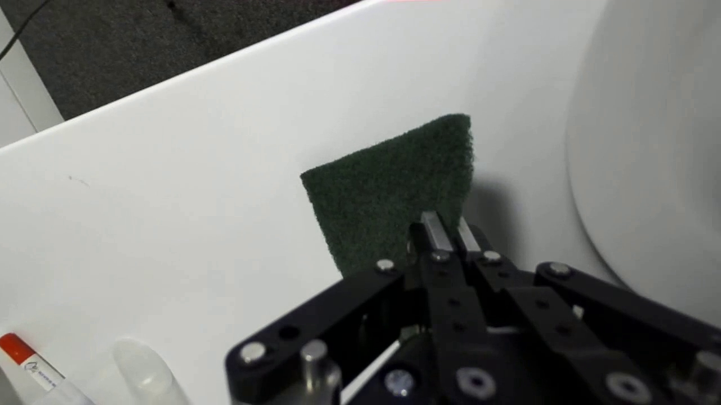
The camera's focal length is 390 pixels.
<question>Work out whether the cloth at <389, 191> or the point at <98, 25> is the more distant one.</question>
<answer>The more distant is the point at <98, 25>.</answer>
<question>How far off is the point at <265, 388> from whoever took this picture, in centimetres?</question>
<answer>8.2 centimetres, roughly.</answer>
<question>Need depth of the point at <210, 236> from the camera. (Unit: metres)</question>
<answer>0.292 metres, roughly.</answer>
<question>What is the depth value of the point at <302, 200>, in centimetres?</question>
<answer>Somewhere near 25.3 centimetres.</answer>
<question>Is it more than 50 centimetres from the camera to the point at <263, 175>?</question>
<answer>no</answer>
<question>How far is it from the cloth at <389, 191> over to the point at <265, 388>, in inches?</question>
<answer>It comes to 4.6 inches.</answer>
